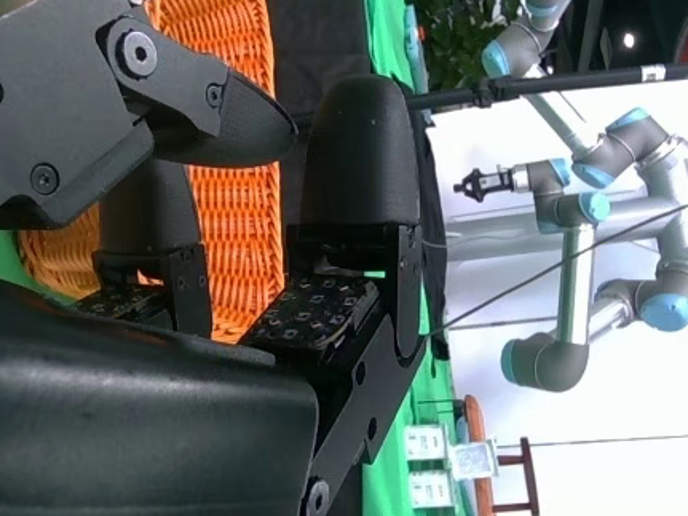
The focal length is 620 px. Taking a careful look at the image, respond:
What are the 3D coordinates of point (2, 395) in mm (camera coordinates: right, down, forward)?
(-30, 12, 53)

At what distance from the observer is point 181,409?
0.07 m

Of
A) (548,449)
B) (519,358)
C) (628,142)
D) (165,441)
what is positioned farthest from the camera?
(548,449)

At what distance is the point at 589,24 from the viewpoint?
6460 millimetres

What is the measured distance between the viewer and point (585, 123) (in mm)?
1739

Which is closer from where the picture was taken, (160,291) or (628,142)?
(160,291)

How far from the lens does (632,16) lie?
6361mm

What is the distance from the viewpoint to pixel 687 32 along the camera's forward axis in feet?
18.27

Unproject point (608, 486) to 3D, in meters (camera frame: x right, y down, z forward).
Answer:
(0.813, 0.701, 1.936)

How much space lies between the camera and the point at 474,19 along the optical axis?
443.8 cm

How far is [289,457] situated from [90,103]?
0.06 meters

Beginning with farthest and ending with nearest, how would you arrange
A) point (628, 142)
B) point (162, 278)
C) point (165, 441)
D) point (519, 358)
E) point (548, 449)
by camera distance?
point (548, 449) → point (628, 142) → point (519, 358) → point (162, 278) → point (165, 441)

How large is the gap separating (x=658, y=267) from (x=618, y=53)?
5.53 meters

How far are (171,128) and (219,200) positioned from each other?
0.34 m

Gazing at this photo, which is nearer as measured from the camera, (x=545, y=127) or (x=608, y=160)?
(x=608, y=160)

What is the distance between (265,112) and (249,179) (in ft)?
1.06

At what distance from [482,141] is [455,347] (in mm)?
739

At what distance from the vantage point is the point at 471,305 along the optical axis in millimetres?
2020

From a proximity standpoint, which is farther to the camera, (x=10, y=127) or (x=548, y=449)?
(x=548, y=449)

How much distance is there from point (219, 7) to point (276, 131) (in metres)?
0.38

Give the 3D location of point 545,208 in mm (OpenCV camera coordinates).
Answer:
(498, -124, 1548)

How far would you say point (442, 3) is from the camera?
14.633ft

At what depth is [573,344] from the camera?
1.45 m
